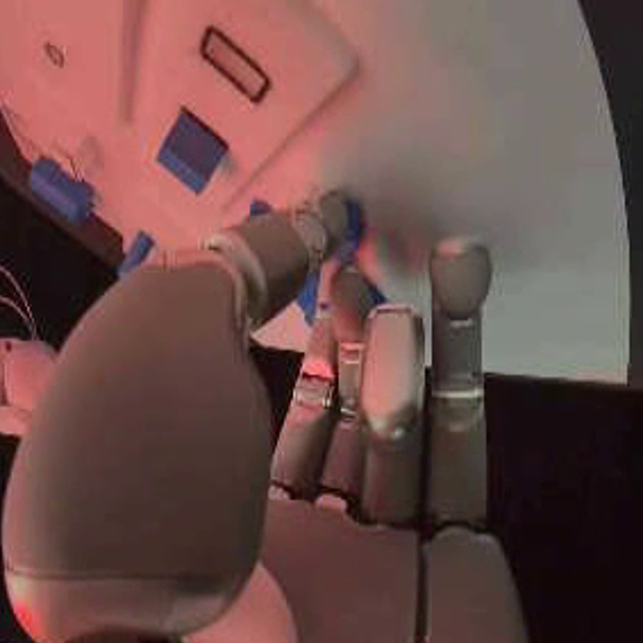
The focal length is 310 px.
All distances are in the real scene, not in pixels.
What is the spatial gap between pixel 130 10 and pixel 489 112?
114 mm

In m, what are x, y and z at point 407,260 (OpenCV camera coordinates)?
(0.039, -0.022, 0.137)

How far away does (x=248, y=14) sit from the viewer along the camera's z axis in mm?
65

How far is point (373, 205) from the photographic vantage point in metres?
0.119

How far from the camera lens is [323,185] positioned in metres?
0.122

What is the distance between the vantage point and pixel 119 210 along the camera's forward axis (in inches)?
9.30

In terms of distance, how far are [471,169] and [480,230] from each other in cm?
2.3

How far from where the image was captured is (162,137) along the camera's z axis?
123mm

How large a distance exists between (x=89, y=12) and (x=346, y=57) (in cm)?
9.3

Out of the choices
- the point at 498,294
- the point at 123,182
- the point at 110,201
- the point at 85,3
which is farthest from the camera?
the point at 110,201

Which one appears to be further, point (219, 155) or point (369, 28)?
point (219, 155)

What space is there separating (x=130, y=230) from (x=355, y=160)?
0.828 feet

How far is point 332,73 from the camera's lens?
7.4cm

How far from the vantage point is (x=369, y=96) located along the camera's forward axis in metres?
0.084

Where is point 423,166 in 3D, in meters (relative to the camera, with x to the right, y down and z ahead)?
(0.035, -0.040, 0.096)

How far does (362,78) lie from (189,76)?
0.058 meters

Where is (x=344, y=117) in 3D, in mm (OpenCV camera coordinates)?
(9, -53, 93)

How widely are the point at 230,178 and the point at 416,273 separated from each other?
3.59 inches

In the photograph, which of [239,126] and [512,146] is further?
[239,126]

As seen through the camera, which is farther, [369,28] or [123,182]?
[123,182]

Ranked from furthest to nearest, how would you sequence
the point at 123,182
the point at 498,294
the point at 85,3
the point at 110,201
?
the point at 110,201, the point at 123,182, the point at 498,294, the point at 85,3

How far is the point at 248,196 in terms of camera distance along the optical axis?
14.8cm

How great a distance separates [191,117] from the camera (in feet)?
0.331
